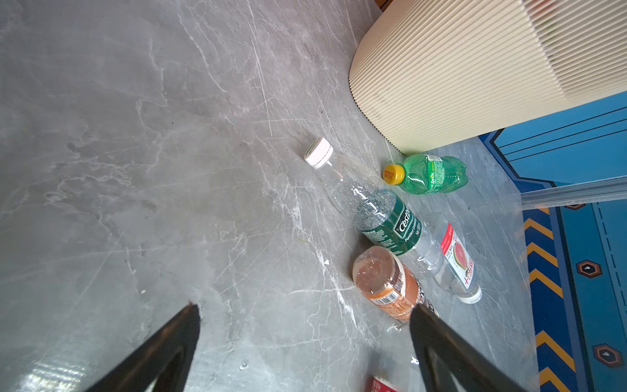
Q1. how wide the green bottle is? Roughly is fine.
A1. approximately 6 centimetres

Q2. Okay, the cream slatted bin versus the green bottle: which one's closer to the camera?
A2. the cream slatted bin

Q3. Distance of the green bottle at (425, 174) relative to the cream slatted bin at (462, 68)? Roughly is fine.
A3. approximately 14 centimetres

